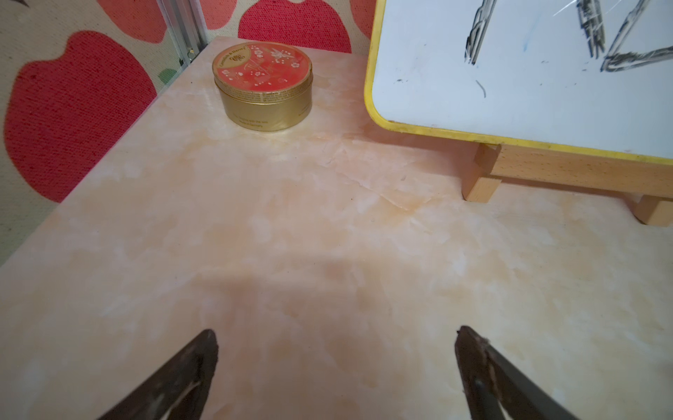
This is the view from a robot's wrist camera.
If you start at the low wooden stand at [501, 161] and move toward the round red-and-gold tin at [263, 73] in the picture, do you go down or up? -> Up
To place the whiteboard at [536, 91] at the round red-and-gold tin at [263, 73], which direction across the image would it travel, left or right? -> Left
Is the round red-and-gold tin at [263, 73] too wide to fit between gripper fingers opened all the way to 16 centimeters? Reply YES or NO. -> NO
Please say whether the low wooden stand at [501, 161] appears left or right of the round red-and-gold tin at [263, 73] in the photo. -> Right
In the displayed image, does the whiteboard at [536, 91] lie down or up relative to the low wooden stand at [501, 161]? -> Up
